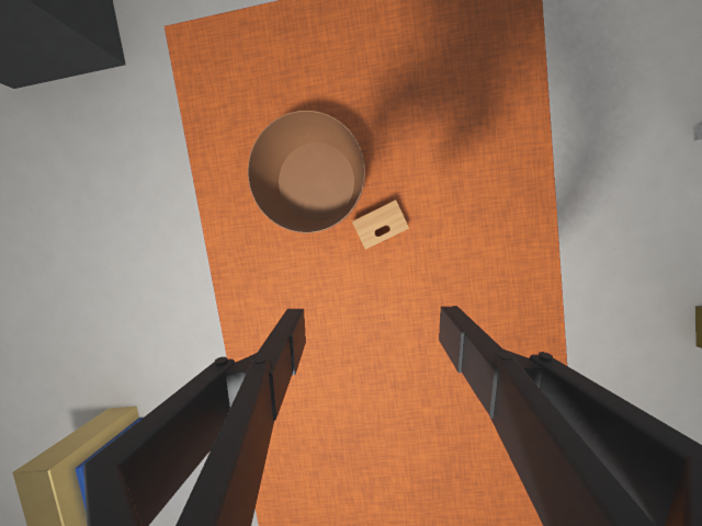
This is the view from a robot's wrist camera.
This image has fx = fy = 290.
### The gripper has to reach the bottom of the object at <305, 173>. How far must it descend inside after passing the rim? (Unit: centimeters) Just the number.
6.9

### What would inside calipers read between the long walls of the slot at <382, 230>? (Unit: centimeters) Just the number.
1.1

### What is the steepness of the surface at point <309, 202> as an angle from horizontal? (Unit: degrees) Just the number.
0

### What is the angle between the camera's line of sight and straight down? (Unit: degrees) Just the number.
8

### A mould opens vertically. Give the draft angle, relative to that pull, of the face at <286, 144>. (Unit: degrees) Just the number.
23

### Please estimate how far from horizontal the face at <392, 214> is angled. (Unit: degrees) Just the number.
0

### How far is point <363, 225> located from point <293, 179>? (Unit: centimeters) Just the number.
13.3

